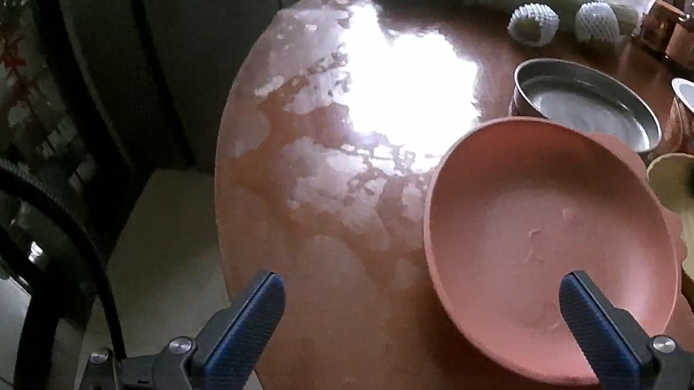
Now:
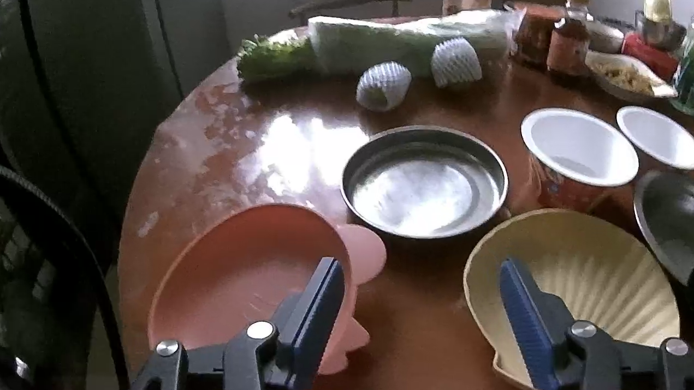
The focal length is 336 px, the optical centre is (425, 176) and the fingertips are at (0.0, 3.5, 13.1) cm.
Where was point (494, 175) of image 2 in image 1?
[642, 122]
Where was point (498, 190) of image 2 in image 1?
[646, 134]
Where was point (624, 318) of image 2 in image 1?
out of view
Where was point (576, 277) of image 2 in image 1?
out of view
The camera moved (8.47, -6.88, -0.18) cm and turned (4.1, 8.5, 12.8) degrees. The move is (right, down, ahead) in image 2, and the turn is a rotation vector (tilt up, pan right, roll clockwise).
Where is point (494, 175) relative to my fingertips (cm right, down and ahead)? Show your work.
In image 1: (642, 122)
Lens distortion: too large to triangulate
Depth by eye ≈ 29.2 cm
Right of the camera = (x - centre x) × depth / focal length = (494 - 425) × 29.2 / 336 = 6.0 cm
Down from the camera = (y - centre y) × depth / focal length = (175 - 176) × 29.2 / 336 = -0.1 cm
Offset = (right, down, depth) - fingertips = (6.0, -0.1, 29.2) - (0.0, 3.5, 13.1) = (6.0, -3.6, 16.1) cm
Between the fingers? no
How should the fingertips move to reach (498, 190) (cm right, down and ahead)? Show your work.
In image 1: (646, 134)
Lens distortion: too large to triangulate
Depth by eye ≈ 28.0 cm
Right of the camera = (x - centre x) × depth / focal length = (498 - 425) × 28.0 / 336 = 6.1 cm
Down from the camera = (y - centre y) × depth / focal length = (190 - 176) × 28.0 / 336 = 1.2 cm
Offset = (right, down, depth) - fingertips = (6.1, 1.2, 28.0) - (0.0, 3.5, 13.1) = (6.1, -2.3, 14.9) cm
Between the fingers? no
